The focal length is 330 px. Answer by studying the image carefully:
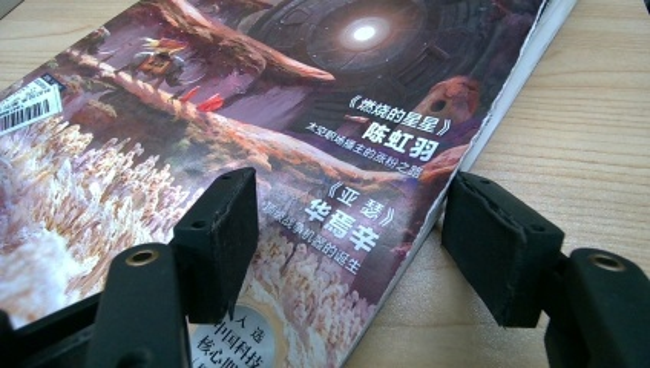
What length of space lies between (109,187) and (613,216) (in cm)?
16.0

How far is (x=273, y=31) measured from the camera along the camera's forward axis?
0.15 meters

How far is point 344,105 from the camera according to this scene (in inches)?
4.30

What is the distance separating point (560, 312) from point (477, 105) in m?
0.06

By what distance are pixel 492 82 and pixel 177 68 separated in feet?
0.41

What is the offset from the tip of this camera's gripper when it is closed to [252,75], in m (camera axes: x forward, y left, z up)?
(0.020, 0.038, 0.049)

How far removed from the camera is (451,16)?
0.413 ft

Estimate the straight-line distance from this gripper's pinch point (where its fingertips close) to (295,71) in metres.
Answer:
0.06

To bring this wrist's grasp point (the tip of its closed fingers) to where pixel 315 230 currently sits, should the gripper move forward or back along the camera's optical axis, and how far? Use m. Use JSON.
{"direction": "back", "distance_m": 0.025}

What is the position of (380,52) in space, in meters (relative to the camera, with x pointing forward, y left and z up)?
(0.123, -0.021, 0.048)

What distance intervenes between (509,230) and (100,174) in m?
0.12

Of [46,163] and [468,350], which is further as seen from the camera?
[46,163]

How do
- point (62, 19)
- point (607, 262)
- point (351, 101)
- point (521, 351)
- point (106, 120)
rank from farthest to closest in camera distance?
1. point (62, 19)
2. point (106, 120)
3. point (351, 101)
4. point (521, 351)
5. point (607, 262)

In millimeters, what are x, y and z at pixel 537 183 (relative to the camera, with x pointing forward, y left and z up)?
(111, -71, 0)

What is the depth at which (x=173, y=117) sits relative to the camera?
0.411ft

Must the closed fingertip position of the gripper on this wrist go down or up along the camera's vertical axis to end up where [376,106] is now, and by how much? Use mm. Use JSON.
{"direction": "up", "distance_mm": 31}

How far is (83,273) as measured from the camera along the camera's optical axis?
0.307ft

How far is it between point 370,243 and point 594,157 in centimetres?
9.0

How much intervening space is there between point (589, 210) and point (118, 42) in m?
0.21

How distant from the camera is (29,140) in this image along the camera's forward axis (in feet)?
0.43

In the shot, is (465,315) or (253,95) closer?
(465,315)

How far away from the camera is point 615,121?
0.12m

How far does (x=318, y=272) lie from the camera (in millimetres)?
82

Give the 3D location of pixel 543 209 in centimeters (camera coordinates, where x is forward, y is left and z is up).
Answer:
(10.6, -7.0, -0.8)

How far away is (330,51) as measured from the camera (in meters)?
0.13

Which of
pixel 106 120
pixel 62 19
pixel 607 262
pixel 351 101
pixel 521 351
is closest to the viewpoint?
pixel 607 262

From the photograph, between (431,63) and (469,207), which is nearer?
(469,207)
